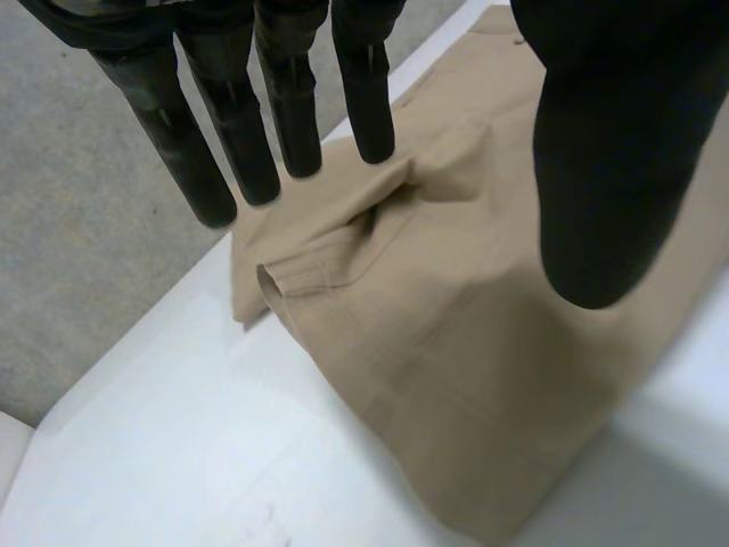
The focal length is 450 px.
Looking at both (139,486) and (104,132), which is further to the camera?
(104,132)

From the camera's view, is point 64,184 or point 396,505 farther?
point 64,184

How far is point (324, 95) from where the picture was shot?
755 millimetres

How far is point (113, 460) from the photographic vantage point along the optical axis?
1.480 ft

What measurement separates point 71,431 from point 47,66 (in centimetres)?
47.5

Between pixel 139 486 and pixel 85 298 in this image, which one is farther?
pixel 85 298

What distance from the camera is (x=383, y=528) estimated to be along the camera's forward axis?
237 mm

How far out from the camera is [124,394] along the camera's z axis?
538 mm

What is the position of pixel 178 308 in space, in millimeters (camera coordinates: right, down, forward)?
(-266, 44, 634)

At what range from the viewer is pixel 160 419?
1.486ft

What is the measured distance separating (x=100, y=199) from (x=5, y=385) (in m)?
0.30

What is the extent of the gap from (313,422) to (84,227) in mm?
522

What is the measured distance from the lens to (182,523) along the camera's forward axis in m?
0.33

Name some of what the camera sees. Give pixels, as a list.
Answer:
- cloth [456,341]

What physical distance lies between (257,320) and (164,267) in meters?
0.31

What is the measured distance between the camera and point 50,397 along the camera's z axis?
671 mm

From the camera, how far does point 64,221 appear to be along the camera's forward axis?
633 mm

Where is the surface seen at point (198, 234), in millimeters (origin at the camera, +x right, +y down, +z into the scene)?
(-268, -69, 717)
